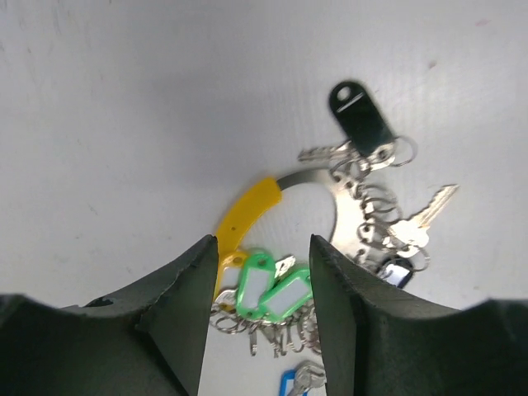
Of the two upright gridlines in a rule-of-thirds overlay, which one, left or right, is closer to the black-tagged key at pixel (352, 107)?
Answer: right
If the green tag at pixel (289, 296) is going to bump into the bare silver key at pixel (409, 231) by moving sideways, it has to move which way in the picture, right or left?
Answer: right
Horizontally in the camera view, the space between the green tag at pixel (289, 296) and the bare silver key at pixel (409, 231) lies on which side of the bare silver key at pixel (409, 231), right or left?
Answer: left
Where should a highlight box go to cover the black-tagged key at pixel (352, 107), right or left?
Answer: right
